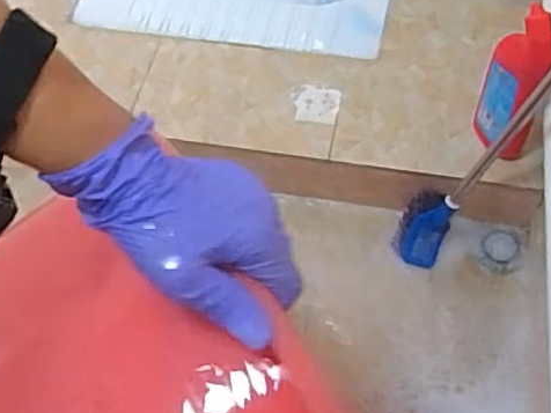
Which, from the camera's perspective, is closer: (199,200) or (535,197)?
(199,200)

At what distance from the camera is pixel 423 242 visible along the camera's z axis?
0.93 m

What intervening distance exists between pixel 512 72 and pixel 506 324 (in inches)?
13.08

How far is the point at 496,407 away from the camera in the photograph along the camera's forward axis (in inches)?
33.11

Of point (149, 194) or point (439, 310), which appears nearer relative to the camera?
point (149, 194)

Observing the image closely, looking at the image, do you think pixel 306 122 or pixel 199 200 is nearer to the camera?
pixel 199 200

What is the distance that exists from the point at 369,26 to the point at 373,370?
0.52 metres

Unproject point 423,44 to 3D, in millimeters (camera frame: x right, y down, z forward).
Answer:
(223, -245, 1019)

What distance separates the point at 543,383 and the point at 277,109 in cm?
50.5

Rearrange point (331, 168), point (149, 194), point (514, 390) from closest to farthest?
point (149, 194)
point (514, 390)
point (331, 168)

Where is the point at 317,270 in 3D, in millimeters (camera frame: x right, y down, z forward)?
(61, 90, 982)

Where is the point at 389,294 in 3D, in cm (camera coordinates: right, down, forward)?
(15.8, 12.2, 95.1)

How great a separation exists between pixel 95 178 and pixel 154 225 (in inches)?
1.36

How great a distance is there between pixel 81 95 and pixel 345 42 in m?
0.77

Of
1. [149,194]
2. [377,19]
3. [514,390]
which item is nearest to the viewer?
[149,194]

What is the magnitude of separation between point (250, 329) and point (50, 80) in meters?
0.15

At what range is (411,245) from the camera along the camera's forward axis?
3.073 ft

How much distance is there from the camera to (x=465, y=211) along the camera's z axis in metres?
0.99

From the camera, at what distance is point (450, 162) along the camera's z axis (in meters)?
0.91

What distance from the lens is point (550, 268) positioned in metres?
0.80

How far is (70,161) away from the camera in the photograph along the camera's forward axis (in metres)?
0.33

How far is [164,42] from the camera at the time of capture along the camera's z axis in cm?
106.8

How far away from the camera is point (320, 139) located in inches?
37.45
